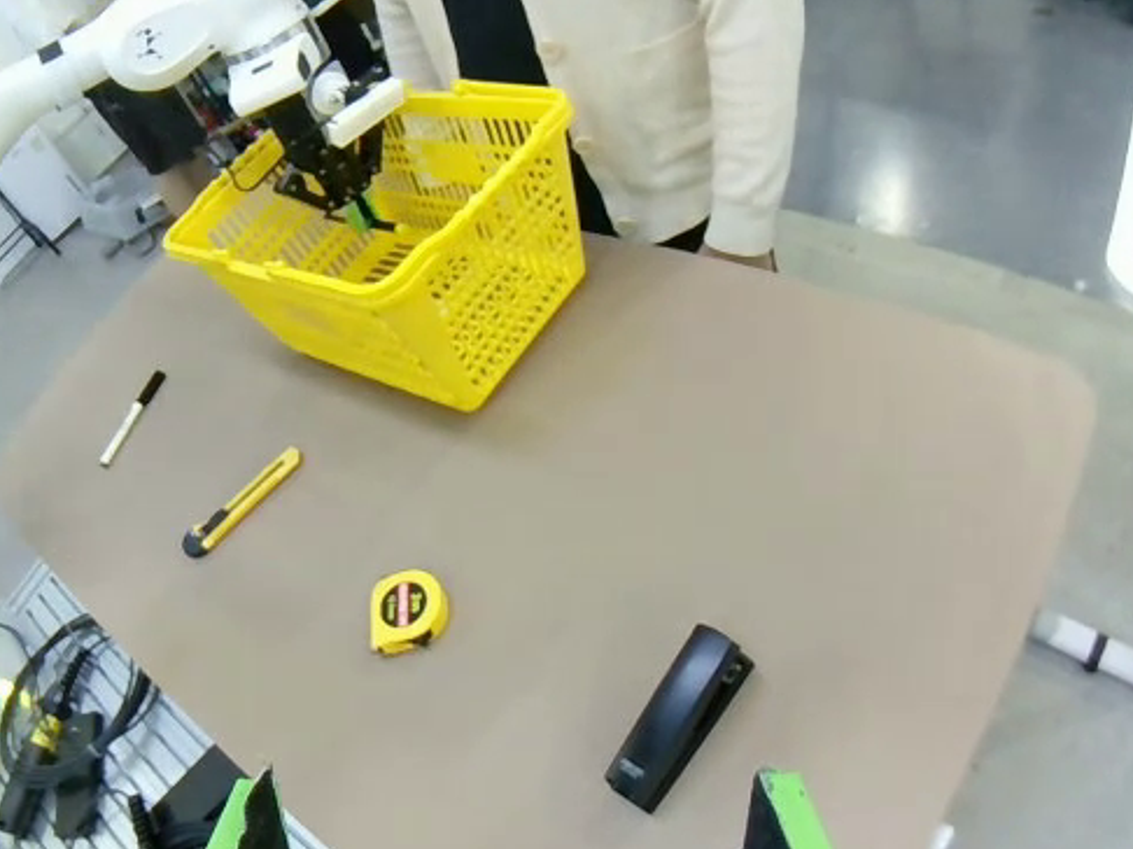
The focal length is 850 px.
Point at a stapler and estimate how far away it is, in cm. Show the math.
Location: (681, 714)
Endpoints: (625, 796), (730, 639)
Span in pixels = √((730 - 625)² + (796 - 639)²) = 189 px
Real span ≈ 11.3 cm
Depth = focal length · real span / span in pixels = 850 · 11.3 / 189 = 50.8 cm
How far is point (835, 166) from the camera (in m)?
2.081
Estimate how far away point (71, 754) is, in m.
0.877
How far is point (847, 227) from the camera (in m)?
1.951
